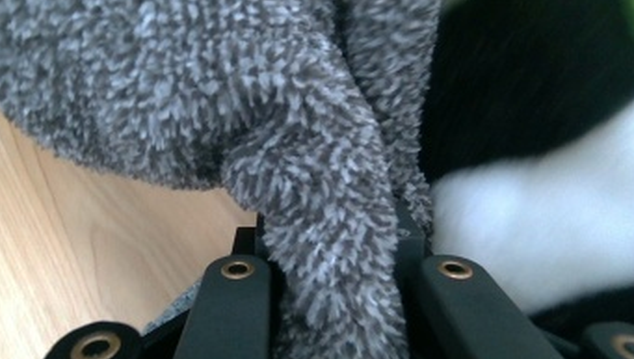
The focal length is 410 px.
Question: Could you work out the distance between the fuzzy grey fabric sock at <203, 80> and pixel <253, 28>? Reply in plain English.
Answer: A string stretched from the fuzzy grey fabric sock at <203, 80> to pixel <253, 28> would measure 13 millimetres.

Question: Give me the depth of pixel <36, 110>. Reply in plain English.
Answer: From the viewpoint of this photo, pixel <36, 110> is 73 millimetres away.

Question: What distance separates pixel <389, 75> from pixel <10, 149>? Reply in plain English.
Answer: Going straight from pixel <389, 75> to pixel <10, 149> covers 184 millimetres.

Question: Say whether the fuzzy grey fabric sock at <203, 80> is located less than 45 millimetres from the camera that shot this. (yes/no)
Answer: No

Question: Let me know whether pixel <157, 270> is farther from the camera than 380 millimetres. (yes/no)
Answer: No

Question: How far from the camera would you say pixel <253, 28> is? Reply in plain English.
Answer: From where the picture was taken, pixel <253, 28> is about 71 millimetres away.

